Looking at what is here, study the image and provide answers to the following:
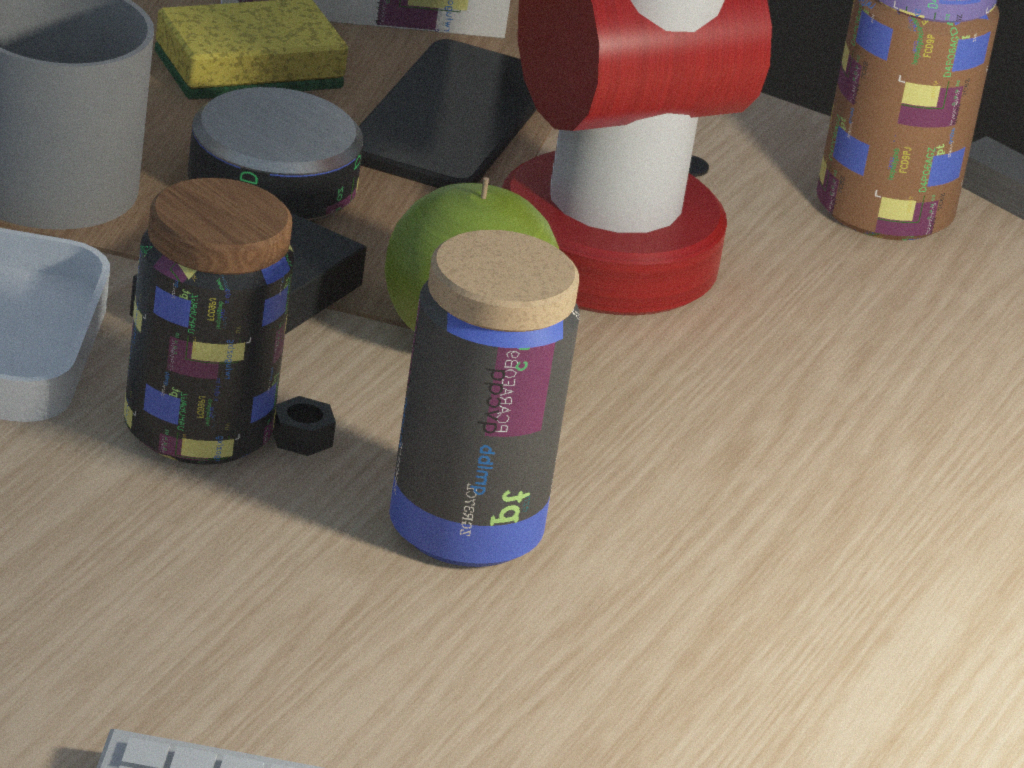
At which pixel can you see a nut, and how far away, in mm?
[304,426], 1814 mm

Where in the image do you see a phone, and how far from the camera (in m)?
[448,116], 2.089 m

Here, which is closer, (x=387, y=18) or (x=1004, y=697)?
(x=1004, y=697)

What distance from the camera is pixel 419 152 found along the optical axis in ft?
6.733

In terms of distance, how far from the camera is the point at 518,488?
1.738 meters

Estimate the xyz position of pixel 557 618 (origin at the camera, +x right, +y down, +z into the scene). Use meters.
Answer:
(0.020, 0.101, 1.736)

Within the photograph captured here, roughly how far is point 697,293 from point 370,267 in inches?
6.30

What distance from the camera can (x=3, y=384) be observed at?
5.908 ft

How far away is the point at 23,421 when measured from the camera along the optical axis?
5.942 feet

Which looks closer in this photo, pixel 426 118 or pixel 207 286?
pixel 207 286

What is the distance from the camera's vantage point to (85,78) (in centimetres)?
191.4

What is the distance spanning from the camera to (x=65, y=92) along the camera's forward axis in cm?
191.5

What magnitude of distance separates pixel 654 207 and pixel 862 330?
0.396ft

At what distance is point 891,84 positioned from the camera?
2.013m

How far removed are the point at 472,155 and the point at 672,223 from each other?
0.440 ft

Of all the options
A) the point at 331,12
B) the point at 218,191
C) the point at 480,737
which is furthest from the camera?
the point at 331,12

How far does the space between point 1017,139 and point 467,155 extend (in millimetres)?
550

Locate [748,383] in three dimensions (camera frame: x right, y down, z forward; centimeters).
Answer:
(11.2, 0.0, 192.3)

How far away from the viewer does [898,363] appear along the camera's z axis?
1958mm
